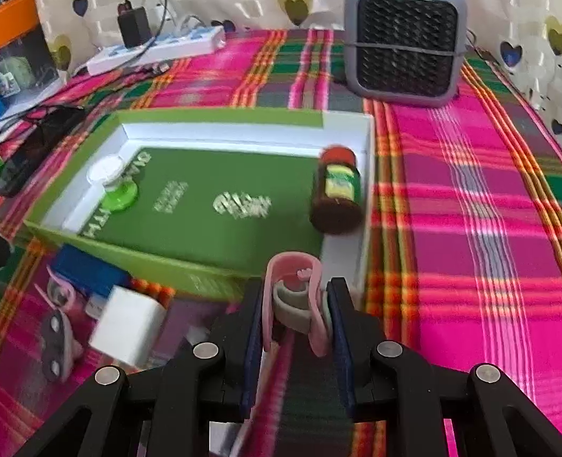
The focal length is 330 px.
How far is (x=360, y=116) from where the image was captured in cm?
22.7

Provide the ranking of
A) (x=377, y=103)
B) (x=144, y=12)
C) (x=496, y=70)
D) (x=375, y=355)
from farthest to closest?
(x=144, y=12) → (x=496, y=70) → (x=377, y=103) → (x=375, y=355)

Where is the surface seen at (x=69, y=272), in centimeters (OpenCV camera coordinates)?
(-13.3, 3.0, 17.4)

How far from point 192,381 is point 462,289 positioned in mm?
161

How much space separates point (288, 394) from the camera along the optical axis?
0.146 m

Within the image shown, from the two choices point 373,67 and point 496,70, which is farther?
point 496,70

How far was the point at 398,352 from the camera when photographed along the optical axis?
0.076 metres

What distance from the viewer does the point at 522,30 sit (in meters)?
0.352

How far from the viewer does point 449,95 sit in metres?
0.266

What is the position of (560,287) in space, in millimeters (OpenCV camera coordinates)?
(183, 43, 154)

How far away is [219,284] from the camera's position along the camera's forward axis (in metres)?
0.166

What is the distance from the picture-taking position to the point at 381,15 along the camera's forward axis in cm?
23.0

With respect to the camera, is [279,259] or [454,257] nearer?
[279,259]

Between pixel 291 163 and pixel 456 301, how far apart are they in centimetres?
15.4

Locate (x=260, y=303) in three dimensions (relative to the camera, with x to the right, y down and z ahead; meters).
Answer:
(-0.007, 0.024, 0.104)

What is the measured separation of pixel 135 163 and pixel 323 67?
9.88 inches

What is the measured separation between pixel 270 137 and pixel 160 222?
11.1cm

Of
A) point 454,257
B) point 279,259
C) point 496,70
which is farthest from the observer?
point 496,70

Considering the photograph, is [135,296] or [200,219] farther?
[200,219]

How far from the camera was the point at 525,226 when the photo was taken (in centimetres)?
18.7

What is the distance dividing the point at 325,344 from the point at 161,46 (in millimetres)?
503

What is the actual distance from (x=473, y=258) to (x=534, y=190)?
103mm

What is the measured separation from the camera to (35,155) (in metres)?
0.299
